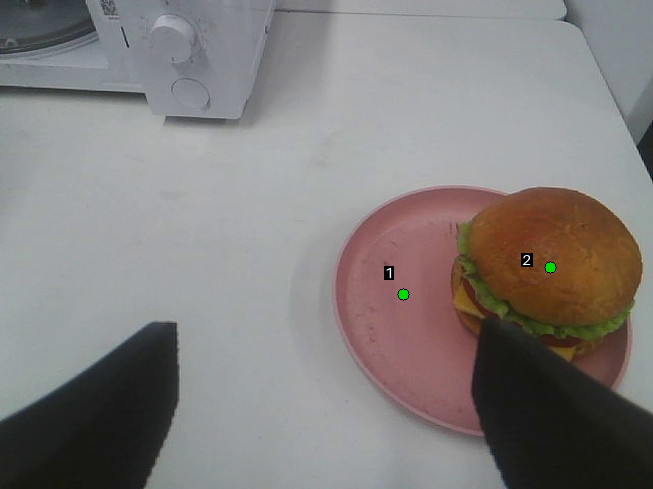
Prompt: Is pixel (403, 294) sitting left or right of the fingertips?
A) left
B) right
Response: B

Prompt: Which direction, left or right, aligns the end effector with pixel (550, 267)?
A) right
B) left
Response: A

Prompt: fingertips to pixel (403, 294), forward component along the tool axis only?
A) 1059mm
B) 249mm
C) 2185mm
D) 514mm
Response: B

